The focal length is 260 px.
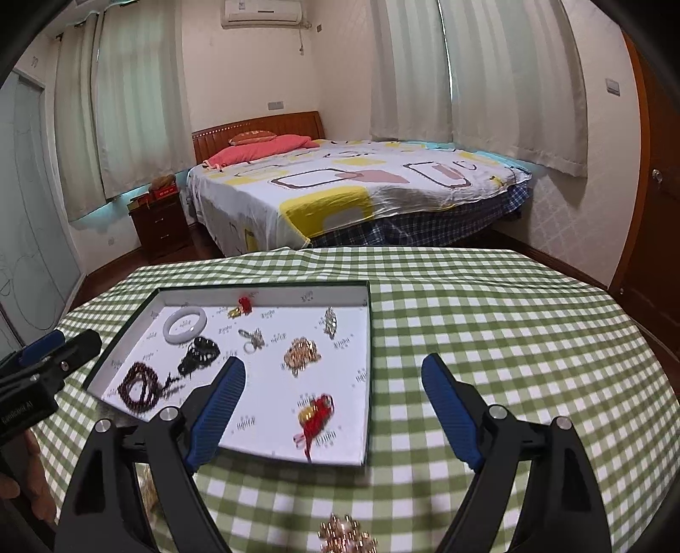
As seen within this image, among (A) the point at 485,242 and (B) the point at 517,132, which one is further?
(A) the point at 485,242

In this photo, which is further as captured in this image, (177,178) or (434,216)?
(177,178)

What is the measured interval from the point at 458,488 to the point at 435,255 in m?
0.392

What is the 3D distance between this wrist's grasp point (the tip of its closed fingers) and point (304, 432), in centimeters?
9.9

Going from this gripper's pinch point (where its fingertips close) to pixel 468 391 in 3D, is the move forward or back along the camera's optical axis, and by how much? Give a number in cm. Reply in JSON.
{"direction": "back", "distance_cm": 5.0}

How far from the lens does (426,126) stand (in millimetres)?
1423

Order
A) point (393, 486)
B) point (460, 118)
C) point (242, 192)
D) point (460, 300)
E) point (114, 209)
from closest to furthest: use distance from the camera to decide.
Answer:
point (393, 486)
point (460, 300)
point (242, 192)
point (460, 118)
point (114, 209)

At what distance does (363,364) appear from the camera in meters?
0.246

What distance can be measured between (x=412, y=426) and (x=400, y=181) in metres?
0.664

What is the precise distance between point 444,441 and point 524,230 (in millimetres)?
1601

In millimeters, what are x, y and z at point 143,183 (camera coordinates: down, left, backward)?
(-946, 1632, -1682)

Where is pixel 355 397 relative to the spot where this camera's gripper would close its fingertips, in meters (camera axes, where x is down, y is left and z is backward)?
(0.057, -0.020, -0.089)

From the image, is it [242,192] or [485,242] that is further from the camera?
[485,242]

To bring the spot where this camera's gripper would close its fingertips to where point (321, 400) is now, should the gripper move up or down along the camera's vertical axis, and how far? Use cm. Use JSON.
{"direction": "down", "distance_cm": 5.6}

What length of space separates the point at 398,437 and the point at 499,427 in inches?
5.67

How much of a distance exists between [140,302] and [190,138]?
2.104 meters

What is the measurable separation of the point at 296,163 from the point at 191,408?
1186 mm

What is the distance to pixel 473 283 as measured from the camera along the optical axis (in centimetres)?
33.5

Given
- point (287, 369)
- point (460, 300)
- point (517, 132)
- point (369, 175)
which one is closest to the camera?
point (287, 369)

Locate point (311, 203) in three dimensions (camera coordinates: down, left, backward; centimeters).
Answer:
(-18.3, 4.2, -51.6)

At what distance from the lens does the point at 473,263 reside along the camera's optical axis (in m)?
0.419

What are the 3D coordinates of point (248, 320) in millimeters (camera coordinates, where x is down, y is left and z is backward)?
(36, 105, -316)

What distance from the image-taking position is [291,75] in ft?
6.617

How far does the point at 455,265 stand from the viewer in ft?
1.370

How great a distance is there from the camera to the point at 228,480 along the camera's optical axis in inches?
6.20

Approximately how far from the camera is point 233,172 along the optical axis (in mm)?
1232

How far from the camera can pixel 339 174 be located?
2.381 feet
